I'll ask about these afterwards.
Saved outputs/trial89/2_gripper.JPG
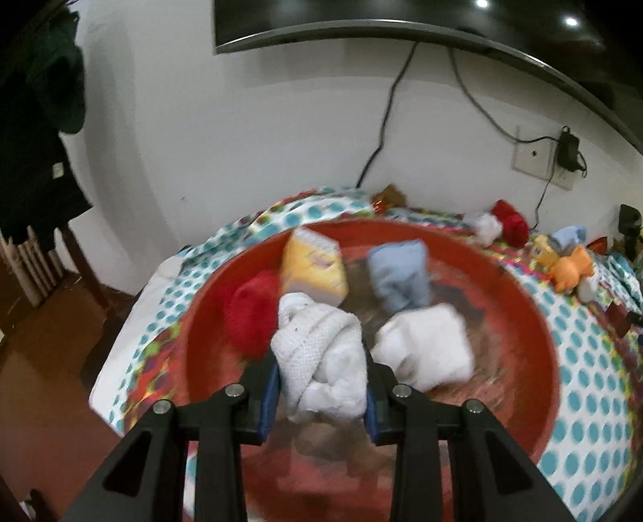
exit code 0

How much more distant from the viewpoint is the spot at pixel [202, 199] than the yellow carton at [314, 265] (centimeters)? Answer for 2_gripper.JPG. 32.7 cm
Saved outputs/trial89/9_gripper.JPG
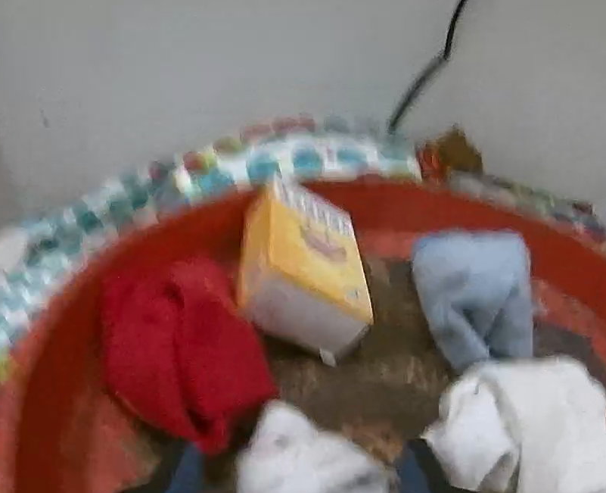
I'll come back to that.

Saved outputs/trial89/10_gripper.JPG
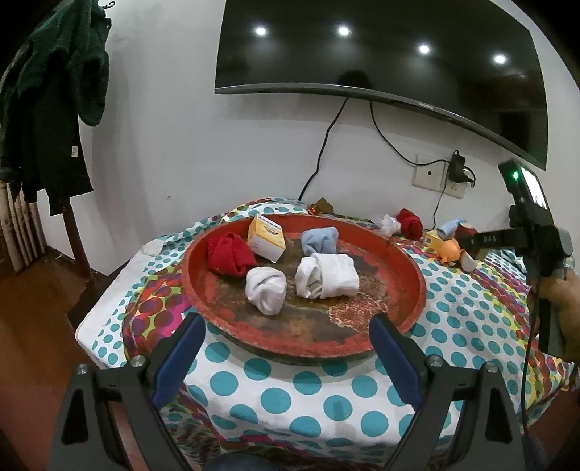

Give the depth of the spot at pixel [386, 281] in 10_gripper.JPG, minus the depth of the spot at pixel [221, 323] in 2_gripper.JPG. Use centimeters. 9.7 cm
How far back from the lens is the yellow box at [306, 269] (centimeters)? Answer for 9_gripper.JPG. 19.3 cm
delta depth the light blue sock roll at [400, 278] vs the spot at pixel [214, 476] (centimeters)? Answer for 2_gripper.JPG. 16.6 cm
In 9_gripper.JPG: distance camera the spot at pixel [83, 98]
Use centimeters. 52.2 cm
